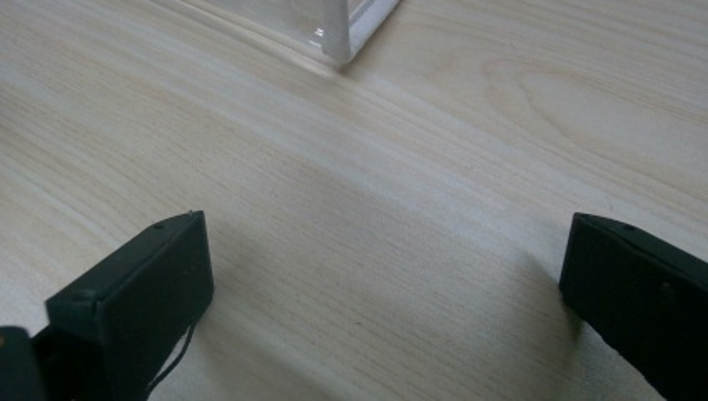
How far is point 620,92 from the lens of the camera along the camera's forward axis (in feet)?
0.421

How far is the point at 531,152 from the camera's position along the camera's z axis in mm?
117

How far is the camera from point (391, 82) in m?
0.130

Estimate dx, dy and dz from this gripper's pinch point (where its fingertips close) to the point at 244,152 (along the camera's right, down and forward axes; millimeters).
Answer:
(-44, -22, 4)

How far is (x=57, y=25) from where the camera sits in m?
0.145

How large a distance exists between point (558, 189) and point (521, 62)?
0.054m

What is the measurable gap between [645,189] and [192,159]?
141 millimetres

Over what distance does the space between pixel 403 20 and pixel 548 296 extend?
11.4cm

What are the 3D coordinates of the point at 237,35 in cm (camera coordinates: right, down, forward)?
(-4.5, -6.4, 14.1)

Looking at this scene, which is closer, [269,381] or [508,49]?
[269,381]

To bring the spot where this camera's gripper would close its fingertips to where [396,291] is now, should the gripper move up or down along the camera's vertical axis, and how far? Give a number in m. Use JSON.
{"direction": "down", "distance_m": 0.018}

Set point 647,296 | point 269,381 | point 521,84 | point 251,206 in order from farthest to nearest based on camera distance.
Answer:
point 521,84 → point 251,206 → point 269,381 → point 647,296

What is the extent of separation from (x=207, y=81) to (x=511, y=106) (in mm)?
108

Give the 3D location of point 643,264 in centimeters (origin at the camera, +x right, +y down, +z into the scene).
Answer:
(5.2, 1.2, 6.4)

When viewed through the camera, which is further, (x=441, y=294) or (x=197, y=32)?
(x=197, y=32)

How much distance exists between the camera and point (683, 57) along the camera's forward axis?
0.446ft

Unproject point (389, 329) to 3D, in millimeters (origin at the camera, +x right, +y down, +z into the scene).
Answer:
(9, 33, 92)

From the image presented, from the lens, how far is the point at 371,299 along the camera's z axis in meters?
0.096

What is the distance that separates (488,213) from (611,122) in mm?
59

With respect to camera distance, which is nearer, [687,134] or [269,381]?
[269,381]

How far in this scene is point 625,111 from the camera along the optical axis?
0.124 m

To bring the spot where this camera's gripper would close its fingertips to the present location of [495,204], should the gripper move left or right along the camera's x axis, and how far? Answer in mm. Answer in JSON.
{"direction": "right", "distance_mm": 33}

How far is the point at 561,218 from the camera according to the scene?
10.6 cm

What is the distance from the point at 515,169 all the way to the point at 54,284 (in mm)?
136

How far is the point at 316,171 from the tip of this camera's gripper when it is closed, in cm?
2.6

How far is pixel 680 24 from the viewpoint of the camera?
14.4 centimetres

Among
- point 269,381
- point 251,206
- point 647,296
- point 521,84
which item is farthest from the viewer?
point 521,84
